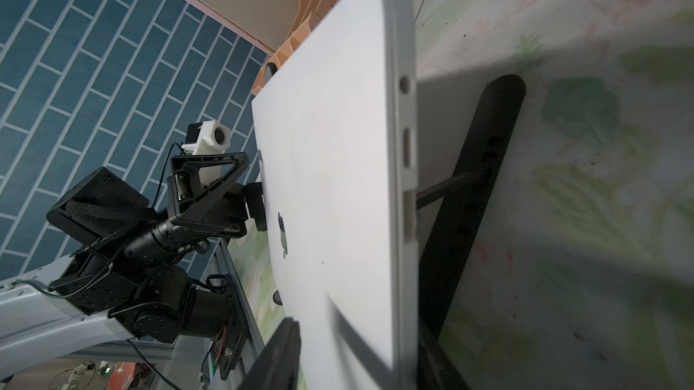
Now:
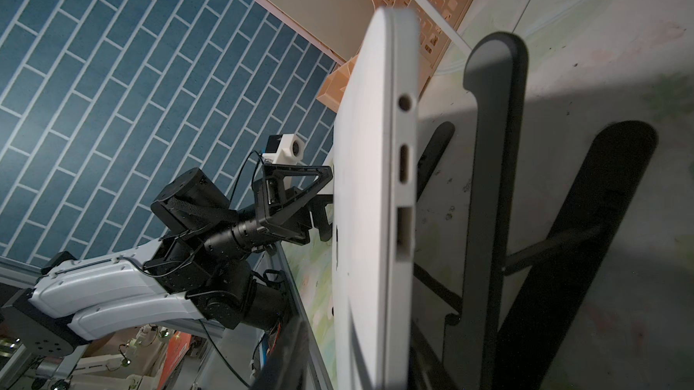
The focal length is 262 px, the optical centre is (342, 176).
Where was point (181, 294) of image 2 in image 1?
[103, 314]
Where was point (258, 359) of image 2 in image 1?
[207, 371]
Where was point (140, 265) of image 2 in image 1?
[45, 287]
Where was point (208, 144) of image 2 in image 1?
[130, 150]
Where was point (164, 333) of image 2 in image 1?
[104, 369]
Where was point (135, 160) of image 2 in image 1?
[37, 175]
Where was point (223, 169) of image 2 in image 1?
[152, 176]
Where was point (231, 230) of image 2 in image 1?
[152, 232]
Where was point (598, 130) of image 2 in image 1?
[480, 89]
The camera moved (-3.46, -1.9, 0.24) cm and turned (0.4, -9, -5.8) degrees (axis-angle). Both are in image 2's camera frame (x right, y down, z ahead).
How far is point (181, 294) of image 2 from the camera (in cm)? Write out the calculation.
Match in image 1: (103, 314)
Lens distortion: small, but non-square pixels can throw off triangulation
Depth ≈ 36.7 cm
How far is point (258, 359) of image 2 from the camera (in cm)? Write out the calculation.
Match in image 1: (207, 371)
Lens distortion: small, but non-square pixels can throw off triangulation
Depth ≈ 45.7 cm
